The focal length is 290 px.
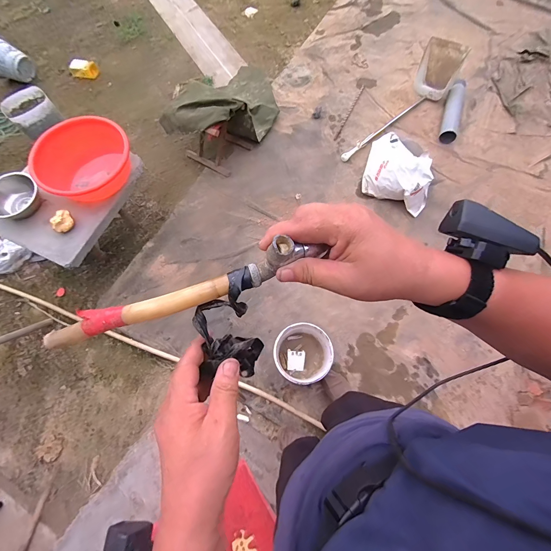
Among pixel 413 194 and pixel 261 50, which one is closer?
pixel 413 194

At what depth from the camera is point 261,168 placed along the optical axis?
62.50 inches

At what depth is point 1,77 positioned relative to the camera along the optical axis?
1739 mm

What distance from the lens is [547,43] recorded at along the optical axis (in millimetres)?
1771

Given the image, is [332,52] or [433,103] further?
[332,52]

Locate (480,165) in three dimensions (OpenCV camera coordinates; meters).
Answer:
(1.082, -0.581, 1.526)

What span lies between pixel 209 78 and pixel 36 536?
7.678ft

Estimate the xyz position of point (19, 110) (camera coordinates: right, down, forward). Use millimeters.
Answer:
(-1304, -840, 1472)

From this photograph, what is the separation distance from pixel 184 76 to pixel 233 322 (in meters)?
1.591

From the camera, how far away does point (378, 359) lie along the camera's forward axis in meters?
1.258

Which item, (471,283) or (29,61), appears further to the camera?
(29,61)

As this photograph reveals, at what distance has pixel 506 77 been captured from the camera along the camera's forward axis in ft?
5.577

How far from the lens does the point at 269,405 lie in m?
1.216

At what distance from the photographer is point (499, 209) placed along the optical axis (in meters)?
1.469

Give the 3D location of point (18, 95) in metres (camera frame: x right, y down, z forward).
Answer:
(-1.310, -0.917, 1.473)

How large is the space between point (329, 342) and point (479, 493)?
3.218ft

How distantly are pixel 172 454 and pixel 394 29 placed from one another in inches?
102.48

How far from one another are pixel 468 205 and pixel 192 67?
213.1 cm

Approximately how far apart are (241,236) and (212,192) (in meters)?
0.283

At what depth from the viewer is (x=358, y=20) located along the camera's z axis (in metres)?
1.965

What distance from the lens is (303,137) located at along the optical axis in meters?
1.661

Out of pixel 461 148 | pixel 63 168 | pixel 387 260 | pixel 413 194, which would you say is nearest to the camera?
pixel 387 260

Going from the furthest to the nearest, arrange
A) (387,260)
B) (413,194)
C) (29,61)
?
(29,61), (413,194), (387,260)
